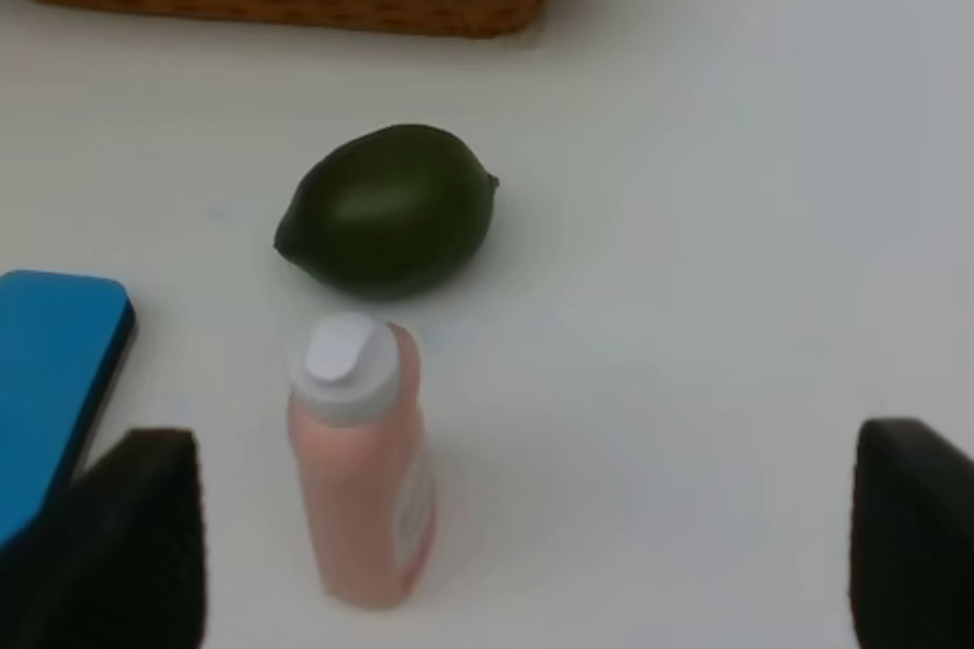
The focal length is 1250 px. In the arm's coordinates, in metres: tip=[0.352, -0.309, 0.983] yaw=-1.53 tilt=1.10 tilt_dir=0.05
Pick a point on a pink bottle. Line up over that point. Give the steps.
Pink bottle: pixel (363, 462)
Going straight down, the gripper lands: below the picture
Error right in the picture ≈ -0.038 m
Error up in the picture ≈ 0.093 m
Picture right, in the arm's axes = (cos(yaw), sin(yaw)) = (cos(-1.53), sin(-1.53)) = (0.041, -0.999)
Picture up, in the arm's axes = (-sin(yaw), cos(yaw)) = (0.999, 0.041)
Move = error right × picture right + error up × picture up = -0.038 × (0.041, -0.999) + 0.093 × (0.999, 0.041) = (0.091, 0.042) m
New position = tip + move = (0.352, -0.309) + (0.091, 0.042) = (0.443, -0.267) m
Distance to move = √(0.091² + 0.042²) = 0.100 m
Lined up already (within 0.02 m)? 0.100 ≥ 0.02, so no
